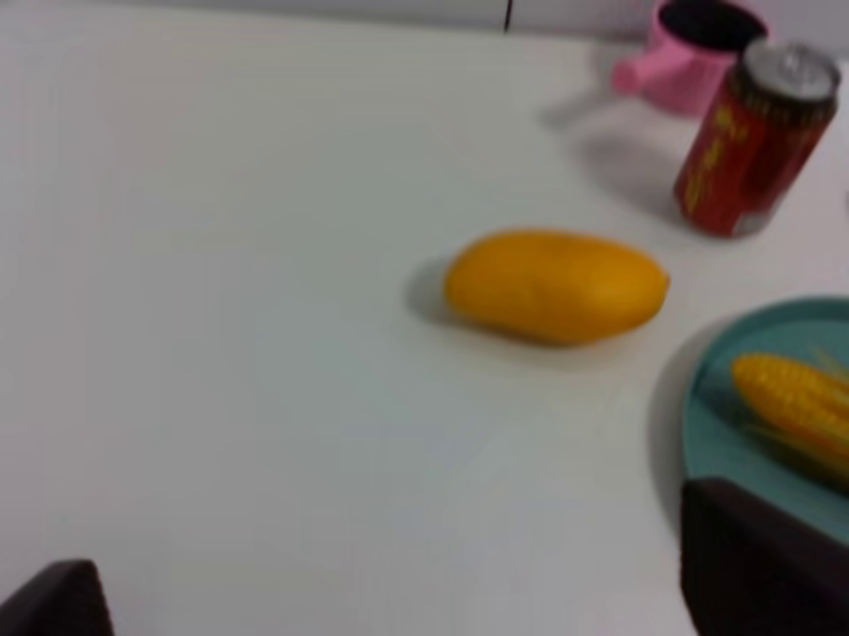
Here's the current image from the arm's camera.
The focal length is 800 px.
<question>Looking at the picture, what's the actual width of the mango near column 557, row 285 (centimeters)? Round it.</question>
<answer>6 centimeters</answer>
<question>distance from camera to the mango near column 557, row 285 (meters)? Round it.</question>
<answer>0.43 meters</answer>
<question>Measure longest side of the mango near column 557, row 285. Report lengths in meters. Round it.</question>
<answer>0.12 meters</answer>
